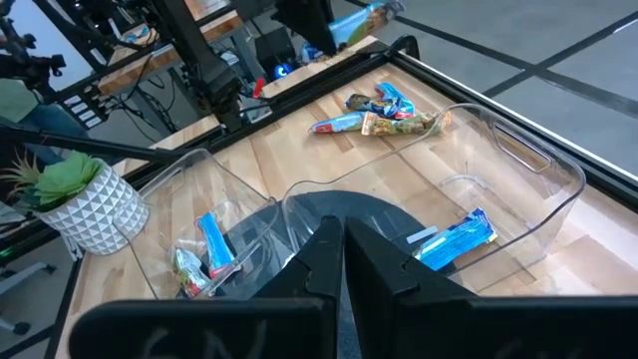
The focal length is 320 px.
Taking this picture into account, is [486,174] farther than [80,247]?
No

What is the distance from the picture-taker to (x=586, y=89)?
157.7 cm

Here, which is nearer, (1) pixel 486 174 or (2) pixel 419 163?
(1) pixel 486 174

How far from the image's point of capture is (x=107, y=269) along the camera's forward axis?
553 mm

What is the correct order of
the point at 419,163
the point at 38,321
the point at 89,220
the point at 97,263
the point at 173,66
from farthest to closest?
the point at 38,321 → the point at 173,66 → the point at 97,263 → the point at 89,220 → the point at 419,163

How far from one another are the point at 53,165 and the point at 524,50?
235.6 centimetres

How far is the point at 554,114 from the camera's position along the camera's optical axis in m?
1.54

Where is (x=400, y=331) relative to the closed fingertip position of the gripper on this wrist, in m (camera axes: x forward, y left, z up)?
(-0.050, -0.005, -0.010)

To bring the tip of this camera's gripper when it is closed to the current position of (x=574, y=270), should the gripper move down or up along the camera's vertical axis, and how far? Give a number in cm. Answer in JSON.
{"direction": "down", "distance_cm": 7.2}

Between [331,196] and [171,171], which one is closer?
[331,196]

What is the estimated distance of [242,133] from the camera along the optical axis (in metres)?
0.69

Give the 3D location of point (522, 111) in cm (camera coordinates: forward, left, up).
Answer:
(162.2, -104.2, 33.7)

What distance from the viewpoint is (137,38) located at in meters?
1.58

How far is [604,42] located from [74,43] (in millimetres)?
2706

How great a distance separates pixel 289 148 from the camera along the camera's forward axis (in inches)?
24.28

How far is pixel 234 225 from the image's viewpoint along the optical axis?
516 millimetres

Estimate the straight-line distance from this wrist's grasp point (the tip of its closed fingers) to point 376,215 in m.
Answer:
0.34

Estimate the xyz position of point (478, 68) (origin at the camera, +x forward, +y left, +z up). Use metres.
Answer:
(1.997, -1.003, 0.681)

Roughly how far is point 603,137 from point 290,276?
1.79 meters

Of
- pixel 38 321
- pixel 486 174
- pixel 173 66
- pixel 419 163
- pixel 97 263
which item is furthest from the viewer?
pixel 38 321

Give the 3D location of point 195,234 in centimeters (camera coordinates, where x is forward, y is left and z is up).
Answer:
(53.5, 19.9, -9.4)

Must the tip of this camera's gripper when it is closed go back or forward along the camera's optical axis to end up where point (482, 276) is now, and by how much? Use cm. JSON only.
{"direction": "forward", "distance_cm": 23.0}

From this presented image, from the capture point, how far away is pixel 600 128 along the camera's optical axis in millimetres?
1396

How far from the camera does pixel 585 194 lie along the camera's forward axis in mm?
360

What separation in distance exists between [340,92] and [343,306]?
46.7 centimetres

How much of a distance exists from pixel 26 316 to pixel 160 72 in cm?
161.8

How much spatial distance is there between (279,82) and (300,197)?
0.41 metres
